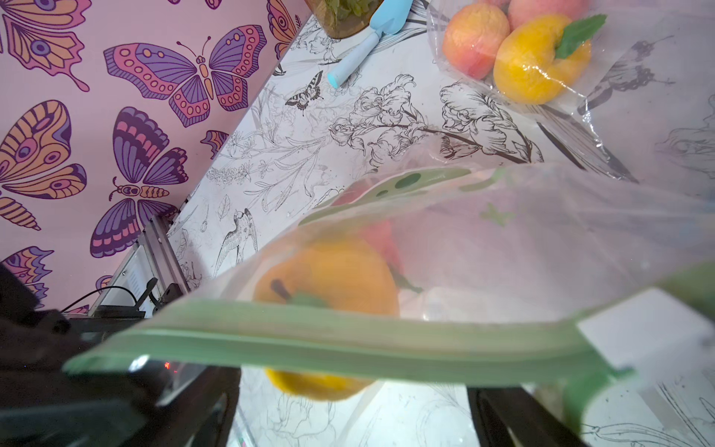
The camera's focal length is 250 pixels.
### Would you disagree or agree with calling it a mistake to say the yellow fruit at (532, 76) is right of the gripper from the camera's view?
disagree

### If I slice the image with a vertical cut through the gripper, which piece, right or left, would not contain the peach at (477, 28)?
left

